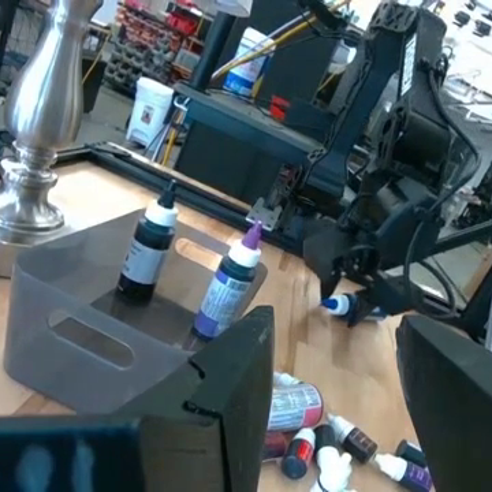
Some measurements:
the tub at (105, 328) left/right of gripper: Left.
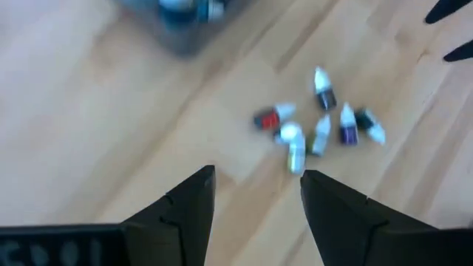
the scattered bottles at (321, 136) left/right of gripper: Right.
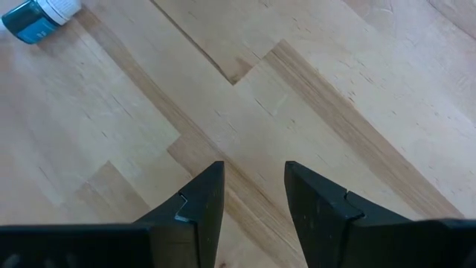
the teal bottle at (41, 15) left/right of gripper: Left.
